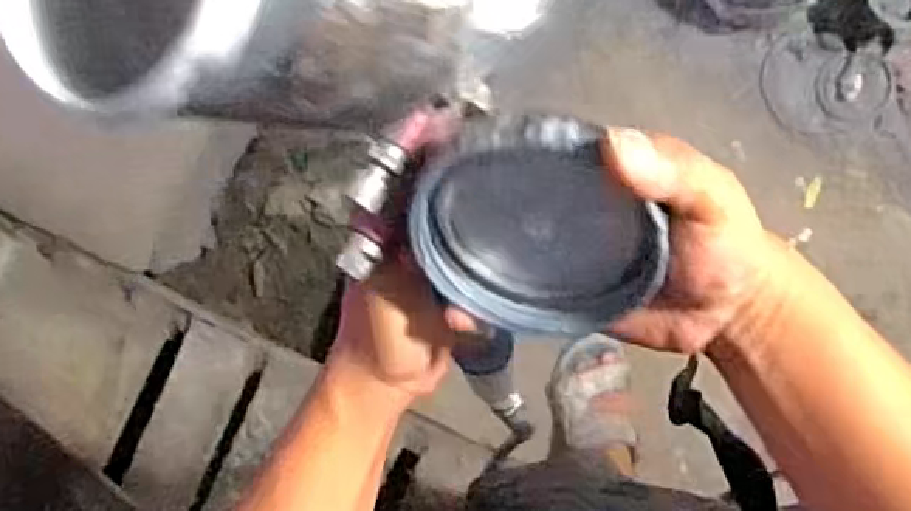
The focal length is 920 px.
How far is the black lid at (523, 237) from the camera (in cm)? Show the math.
Edge pixels: (407, 224), (668, 224)
Actual size ≈ 10.2 cm
Apparent size = 668 - 407 = 261 px
Distance from the camera = focal length · actual size / apparent size = 920 · 10.2 / 261 = 36.0 cm
